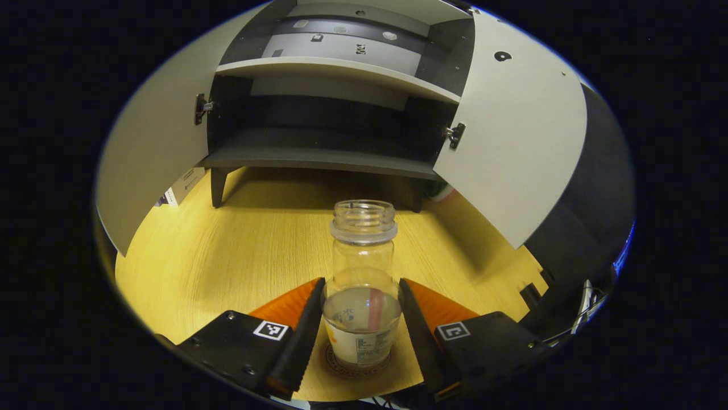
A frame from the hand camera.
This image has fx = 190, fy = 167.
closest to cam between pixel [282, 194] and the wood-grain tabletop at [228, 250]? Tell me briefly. That would be the wood-grain tabletop at [228, 250].
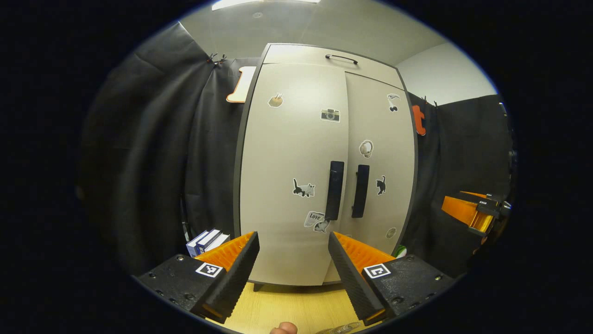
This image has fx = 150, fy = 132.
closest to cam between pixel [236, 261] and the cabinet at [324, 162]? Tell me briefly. That would be pixel [236, 261].
